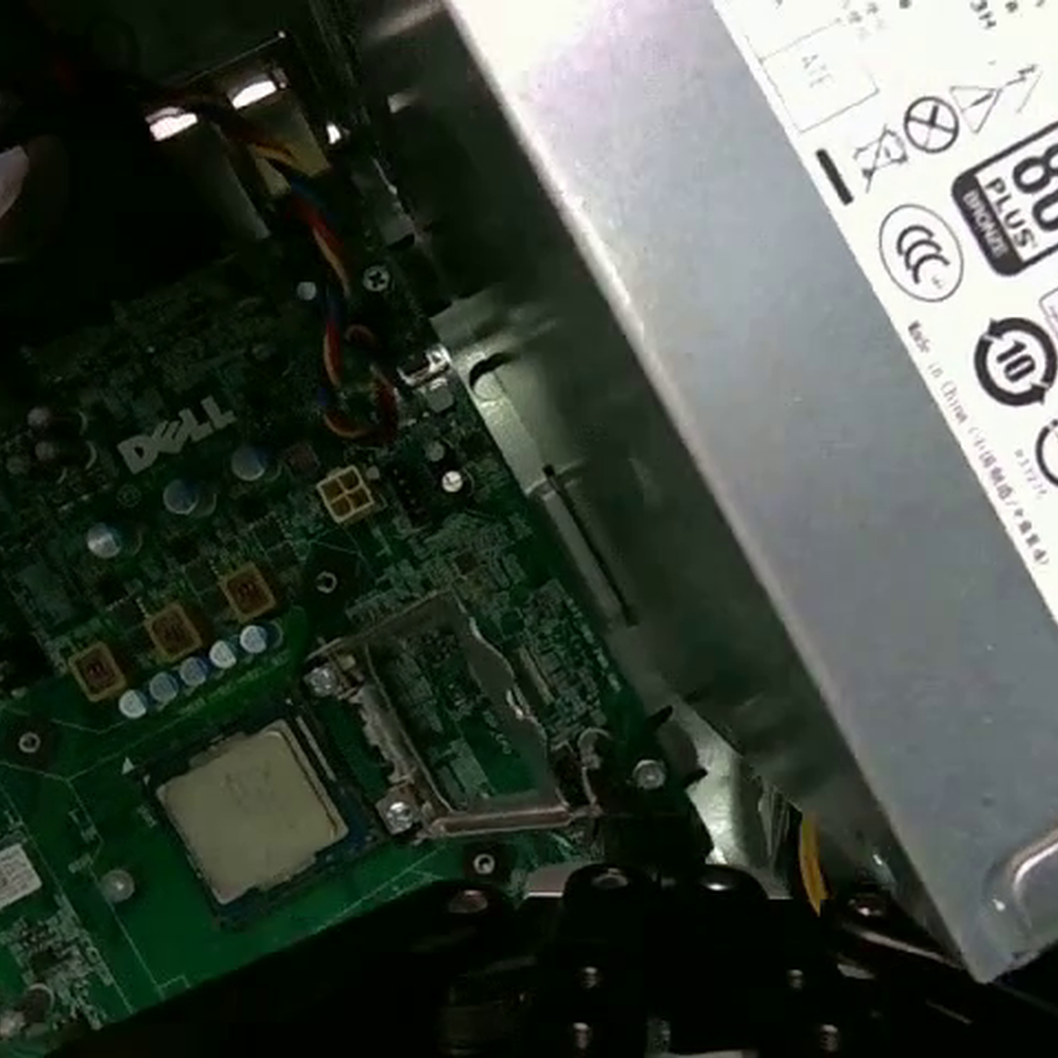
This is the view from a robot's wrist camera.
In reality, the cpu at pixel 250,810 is 0.03 m wide.
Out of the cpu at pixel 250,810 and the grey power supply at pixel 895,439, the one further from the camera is the cpu.
